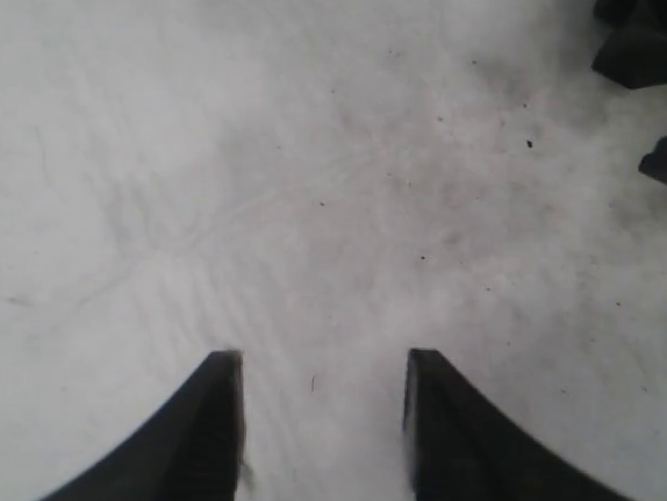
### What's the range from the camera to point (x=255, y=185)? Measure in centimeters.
23.1

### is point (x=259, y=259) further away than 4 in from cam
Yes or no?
Yes

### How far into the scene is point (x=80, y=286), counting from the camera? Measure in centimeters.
22.7

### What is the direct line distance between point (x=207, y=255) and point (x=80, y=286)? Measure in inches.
2.0

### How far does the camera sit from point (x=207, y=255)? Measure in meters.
0.228

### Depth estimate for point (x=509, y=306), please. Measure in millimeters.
229

